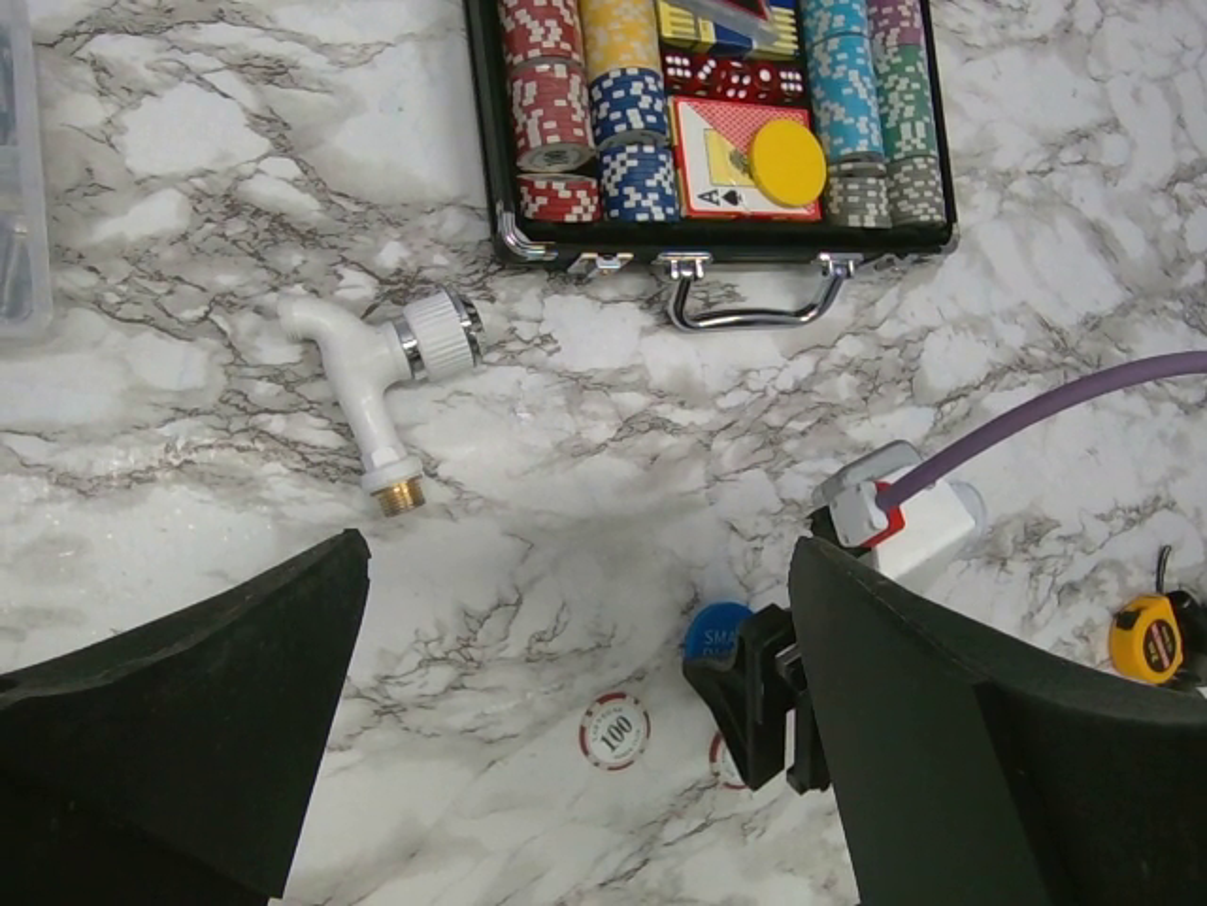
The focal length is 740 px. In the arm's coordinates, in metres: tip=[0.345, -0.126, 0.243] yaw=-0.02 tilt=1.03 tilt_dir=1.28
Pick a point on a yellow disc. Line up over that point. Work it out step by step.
Yellow disc: at (785, 151)
Going straight down, the gripper lands at: (402, 543)
Error right in the image ~ 0.198 m
Error up in the image ~ 0.218 m
Image right, in the arm's axes = (cos(yaw), sin(yaw)) = (cos(-0.02), sin(-0.02)) = (1.000, -0.020)
Image up, in the arm's axes = (-sin(yaw), cos(yaw)) = (0.020, 1.000)
Move = error right * image right + error up * image up = 0.198 * (1.000, -0.020) + 0.218 * (0.020, 1.000) = (0.202, 0.214) m
New position = tip + move = (0.345, -0.126) + (0.202, 0.214) = (0.547, 0.088) m
Distance to move = sqrt(0.202**2 + 0.214**2) = 0.294 m
Lined up before the move (within 0.02 m)? 0.294 >= 0.02, so no
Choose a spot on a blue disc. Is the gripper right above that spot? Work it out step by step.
Blue disc: at (713, 627)
Going straight down, the gripper lands at: (402, 543)
Error right in the image ~ 0.171 m
Error up in the image ~ -0.048 m
Image right, in the arm's axes = (cos(yaw), sin(yaw)) = (cos(-0.02), sin(-0.02)) = (1.000, -0.020)
Image up, in the arm's axes = (-sin(yaw), cos(yaw)) = (0.020, 1.000)
Move = error right * image right + error up * image up = 0.171 * (1.000, -0.020) + (-0.048) * (0.020, 1.000) = (0.170, -0.051) m
New position = tip + move = (0.345, -0.126) + (0.170, -0.051) = (0.515, -0.177) m
Distance to move = sqrt(0.170**2 + (-0.051)**2) = 0.177 m
Lined up (within 0.02 m)? 0.177 >= 0.02, so no
